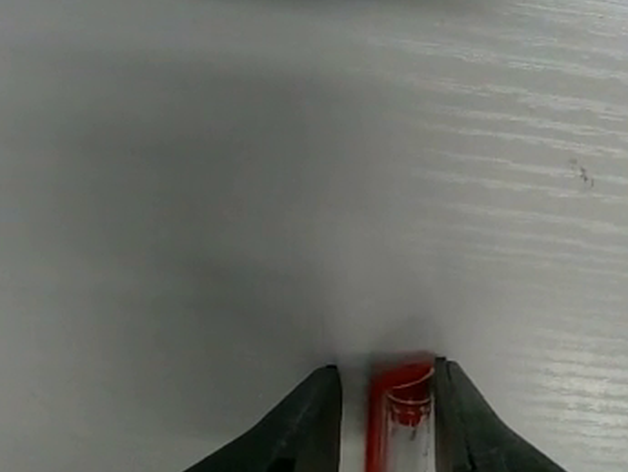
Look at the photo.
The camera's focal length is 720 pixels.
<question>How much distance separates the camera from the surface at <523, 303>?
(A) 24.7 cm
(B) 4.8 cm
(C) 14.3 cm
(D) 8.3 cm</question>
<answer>(C) 14.3 cm</answer>
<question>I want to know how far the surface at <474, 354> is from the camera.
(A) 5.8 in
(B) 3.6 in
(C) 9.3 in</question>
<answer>(A) 5.8 in</answer>
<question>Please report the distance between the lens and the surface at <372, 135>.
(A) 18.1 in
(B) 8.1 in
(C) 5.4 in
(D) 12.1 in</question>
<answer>(C) 5.4 in</answer>
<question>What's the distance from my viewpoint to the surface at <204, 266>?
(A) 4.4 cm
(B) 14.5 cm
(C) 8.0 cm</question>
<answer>(B) 14.5 cm</answer>
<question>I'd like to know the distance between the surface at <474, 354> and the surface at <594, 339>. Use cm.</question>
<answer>2.6 cm</answer>
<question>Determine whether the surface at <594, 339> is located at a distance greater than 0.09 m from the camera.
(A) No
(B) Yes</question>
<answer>(B) Yes</answer>
